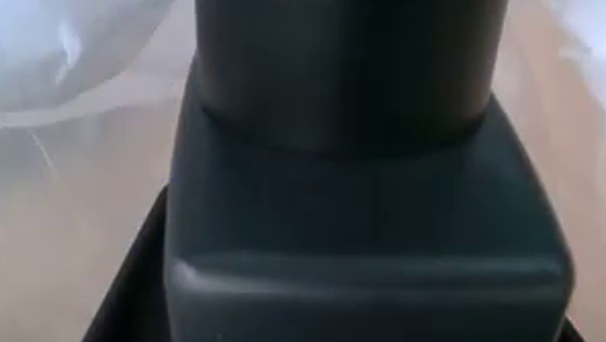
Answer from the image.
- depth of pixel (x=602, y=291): 21.1 cm
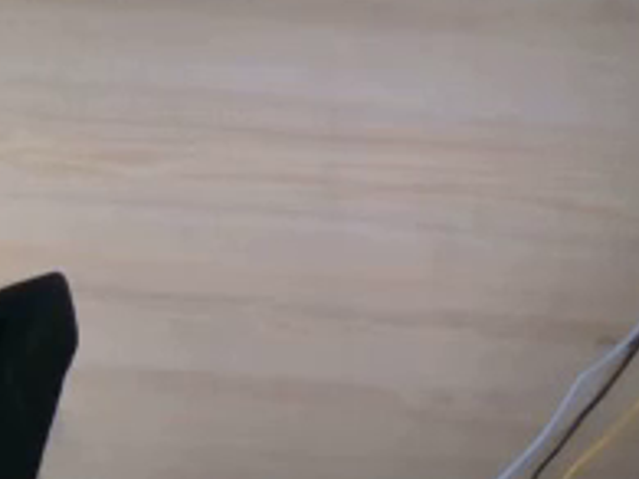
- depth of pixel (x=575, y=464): 117.8 cm
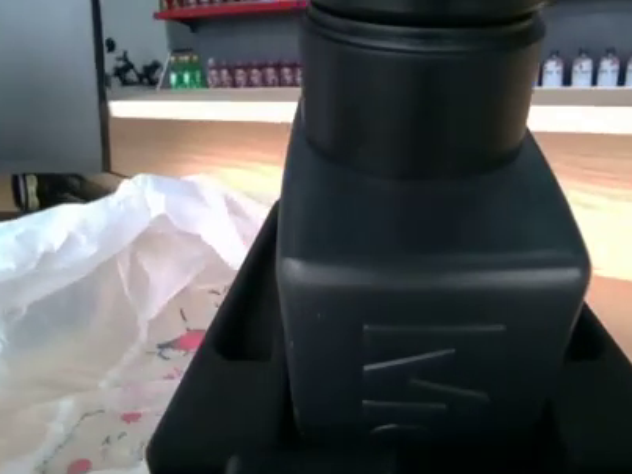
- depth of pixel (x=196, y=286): 47.8 cm
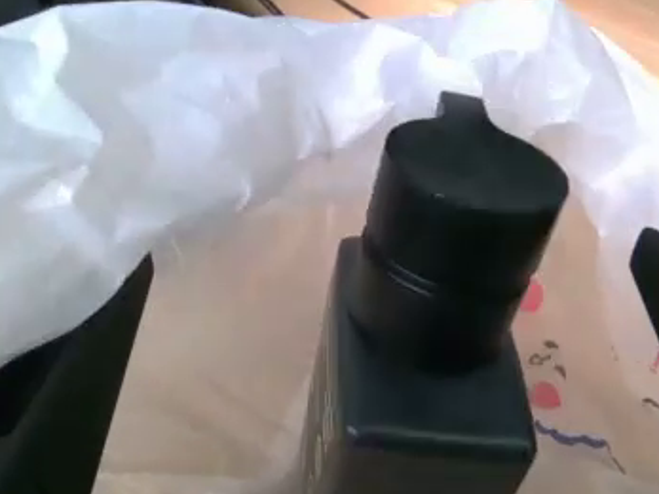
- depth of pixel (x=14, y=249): 8.4 cm
